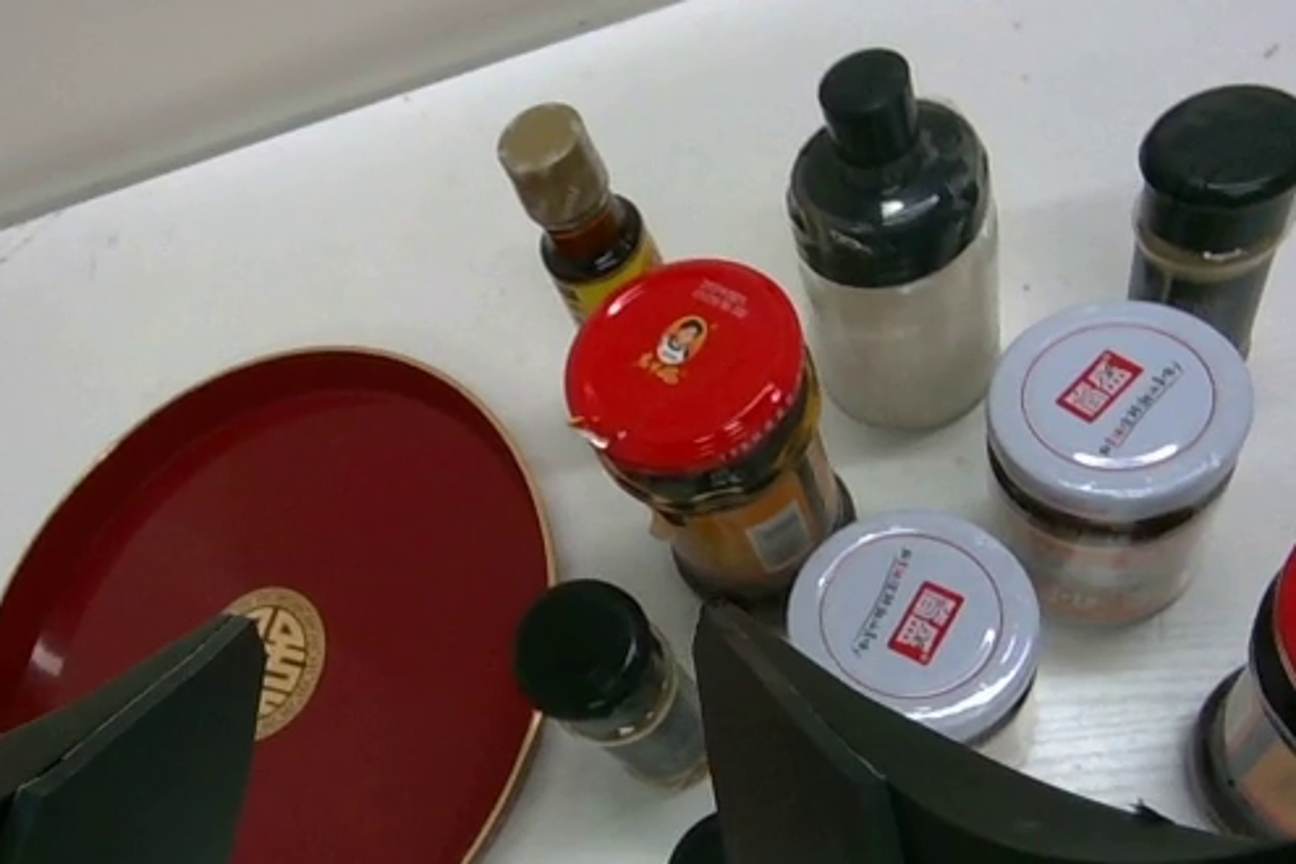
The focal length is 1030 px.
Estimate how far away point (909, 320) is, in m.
0.328
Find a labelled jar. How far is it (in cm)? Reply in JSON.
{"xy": [1119, 401], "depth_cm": 26.5}
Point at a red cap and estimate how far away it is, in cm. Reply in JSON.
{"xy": [682, 373], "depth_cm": 27.3}
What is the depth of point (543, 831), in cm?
37.4
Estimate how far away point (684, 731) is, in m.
0.326
